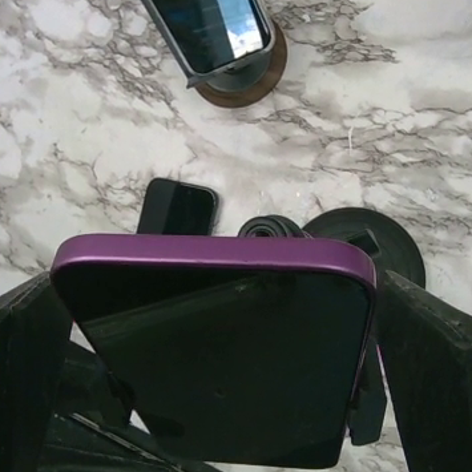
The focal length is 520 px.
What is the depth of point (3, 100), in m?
0.562
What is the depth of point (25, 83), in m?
0.555
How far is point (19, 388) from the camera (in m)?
0.112
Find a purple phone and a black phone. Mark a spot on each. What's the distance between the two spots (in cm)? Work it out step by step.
Purple phone: at (230, 337), depth ~ 14.6 cm
Black phone: at (177, 208), depth ~ 47.1 cm
Gap in the image plane ~ 6.8 cm
Depth gap = 47.1 - 14.6 = 32.5 cm
Total distance = sqrt(gap in the image plane**2 + depth gap**2) = sqrt(6.8**2 + 32.5**2) = 33.2 cm
